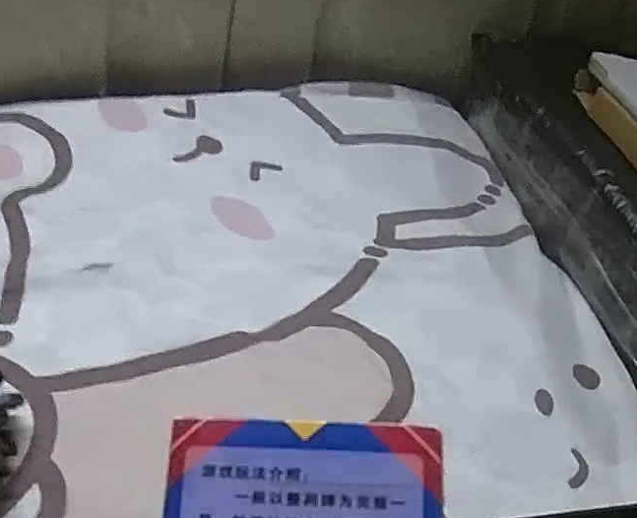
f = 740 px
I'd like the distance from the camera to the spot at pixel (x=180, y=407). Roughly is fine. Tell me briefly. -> Roughly 33 centimetres.
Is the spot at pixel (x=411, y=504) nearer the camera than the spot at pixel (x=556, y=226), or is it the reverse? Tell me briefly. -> Going with the spot at pixel (x=411, y=504).
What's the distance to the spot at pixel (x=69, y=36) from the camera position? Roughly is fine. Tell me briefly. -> Its depth is about 49 centimetres.
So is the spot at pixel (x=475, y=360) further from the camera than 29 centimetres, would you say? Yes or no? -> yes
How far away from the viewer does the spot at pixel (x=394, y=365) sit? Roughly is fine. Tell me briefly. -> 37 centimetres.
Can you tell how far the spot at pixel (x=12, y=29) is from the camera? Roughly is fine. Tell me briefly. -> About 47 centimetres.
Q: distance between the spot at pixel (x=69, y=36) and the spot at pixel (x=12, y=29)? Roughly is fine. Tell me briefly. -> Straight line: 4 centimetres.
